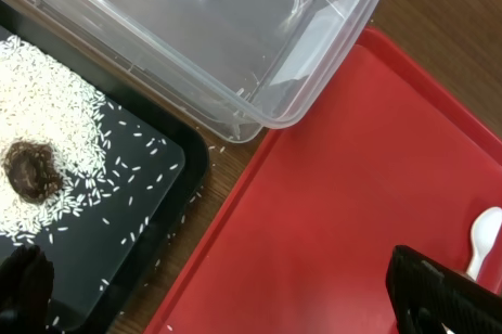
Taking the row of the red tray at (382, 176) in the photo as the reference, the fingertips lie below it.
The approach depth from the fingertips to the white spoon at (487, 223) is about 21.9 centimeters.
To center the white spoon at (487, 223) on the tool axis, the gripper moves 28.0 centimeters to the right and 16.7 centimeters down.
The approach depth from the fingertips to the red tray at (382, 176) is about 22.3 centimeters.
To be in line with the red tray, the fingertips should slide 15.9 centimeters to the right.
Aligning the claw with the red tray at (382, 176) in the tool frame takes 15.9 centimeters to the right and 11.1 centimeters down.
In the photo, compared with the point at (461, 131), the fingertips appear lower.
